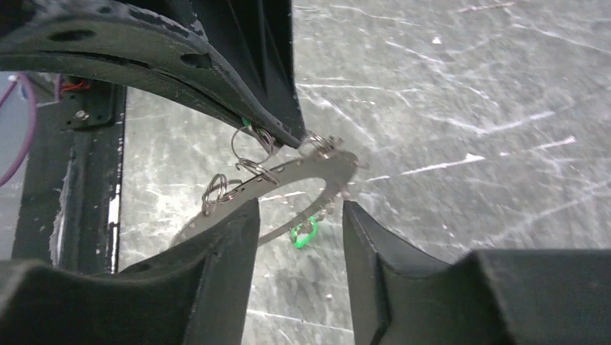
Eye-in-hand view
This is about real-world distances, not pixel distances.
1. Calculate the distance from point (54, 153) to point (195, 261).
Point (195, 261) lies at a distance from point (54, 153) of about 453 millimetres.
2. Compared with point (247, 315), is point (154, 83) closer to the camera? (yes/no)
Yes
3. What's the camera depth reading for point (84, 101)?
The image puts point (84, 101) at a depth of 445 millimetres.
